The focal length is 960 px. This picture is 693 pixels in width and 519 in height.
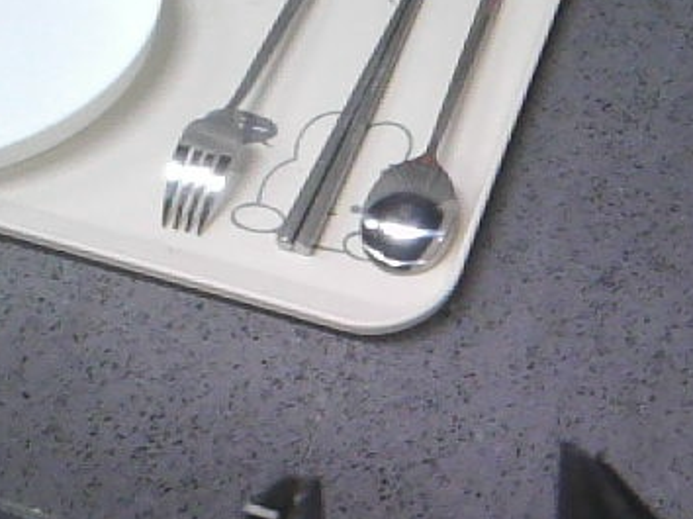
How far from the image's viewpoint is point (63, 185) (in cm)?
40.3

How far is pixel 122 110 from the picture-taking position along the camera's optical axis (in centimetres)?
42.4

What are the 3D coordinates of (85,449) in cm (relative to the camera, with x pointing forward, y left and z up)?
(33.8, 8.9, -6.5)

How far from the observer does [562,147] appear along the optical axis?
401mm

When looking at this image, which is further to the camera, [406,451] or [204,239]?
[204,239]

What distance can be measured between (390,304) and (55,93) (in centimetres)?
17.7

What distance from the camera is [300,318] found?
14.02 inches

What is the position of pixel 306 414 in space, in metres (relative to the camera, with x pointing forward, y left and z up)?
(0.340, 0.014, -0.054)

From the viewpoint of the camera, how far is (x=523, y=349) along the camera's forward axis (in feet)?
1.143

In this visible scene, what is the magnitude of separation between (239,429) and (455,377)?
7.8 cm

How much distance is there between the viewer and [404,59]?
433 millimetres

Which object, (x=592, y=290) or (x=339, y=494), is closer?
(x=339, y=494)

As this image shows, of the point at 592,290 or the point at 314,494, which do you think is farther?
the point at 592,290

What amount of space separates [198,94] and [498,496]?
8.62 inches

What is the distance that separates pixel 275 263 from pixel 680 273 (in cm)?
15.6

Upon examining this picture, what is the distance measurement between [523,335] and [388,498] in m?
0.079

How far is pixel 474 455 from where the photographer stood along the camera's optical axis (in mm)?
327

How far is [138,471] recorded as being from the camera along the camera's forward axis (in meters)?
0.332

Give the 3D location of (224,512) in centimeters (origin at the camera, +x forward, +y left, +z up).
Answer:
(32.2, 4.0, -8.4)

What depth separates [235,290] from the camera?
360 millimetres

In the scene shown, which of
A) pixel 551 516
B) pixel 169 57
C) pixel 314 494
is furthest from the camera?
pixel 169 57

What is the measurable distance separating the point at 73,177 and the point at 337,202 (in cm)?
10.8

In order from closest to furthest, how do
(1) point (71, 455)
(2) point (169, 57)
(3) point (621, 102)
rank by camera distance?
(1) point (71, 455) → (3) point (621, 102) → (2) point (169, 57)
